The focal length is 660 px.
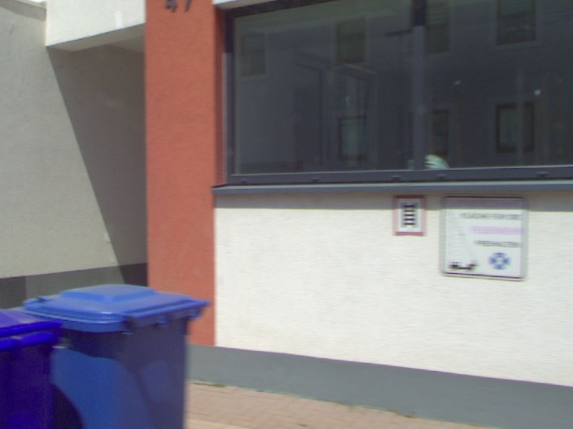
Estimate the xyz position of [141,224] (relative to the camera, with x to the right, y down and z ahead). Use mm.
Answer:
(-2568, 179, 11440)

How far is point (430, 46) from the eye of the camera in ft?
15.2

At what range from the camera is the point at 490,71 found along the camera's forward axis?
58.7 feet

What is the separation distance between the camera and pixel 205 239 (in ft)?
16.9

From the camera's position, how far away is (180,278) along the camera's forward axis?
17.3ft

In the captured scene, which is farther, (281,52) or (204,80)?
(281,52)

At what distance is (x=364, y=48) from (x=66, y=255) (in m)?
5.64

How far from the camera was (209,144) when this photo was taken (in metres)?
5.11

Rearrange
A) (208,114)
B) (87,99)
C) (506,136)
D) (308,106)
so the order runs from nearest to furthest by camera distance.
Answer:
(208,114), (506,136), (87,99), (308,106)

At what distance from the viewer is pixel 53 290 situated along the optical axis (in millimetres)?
9651

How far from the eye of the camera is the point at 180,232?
5.26m

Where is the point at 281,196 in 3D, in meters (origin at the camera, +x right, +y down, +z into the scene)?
(-0.04, -0.13, 4.95)

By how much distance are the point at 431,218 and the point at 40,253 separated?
265 inches

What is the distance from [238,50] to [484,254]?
7.82ft

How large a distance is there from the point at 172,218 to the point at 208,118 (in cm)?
83

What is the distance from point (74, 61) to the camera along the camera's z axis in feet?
32.8

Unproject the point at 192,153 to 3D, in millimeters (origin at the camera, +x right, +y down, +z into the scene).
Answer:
(-745, -465, 5189)

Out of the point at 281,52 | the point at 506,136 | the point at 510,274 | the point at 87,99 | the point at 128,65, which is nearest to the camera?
the point at 510,274

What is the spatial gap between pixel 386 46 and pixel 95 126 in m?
5.48

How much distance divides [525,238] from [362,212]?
1.00 metres

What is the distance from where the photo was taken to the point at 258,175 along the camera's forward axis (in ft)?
16.8

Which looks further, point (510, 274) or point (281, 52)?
point (281, 52)

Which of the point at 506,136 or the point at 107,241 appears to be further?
the point at 107,241
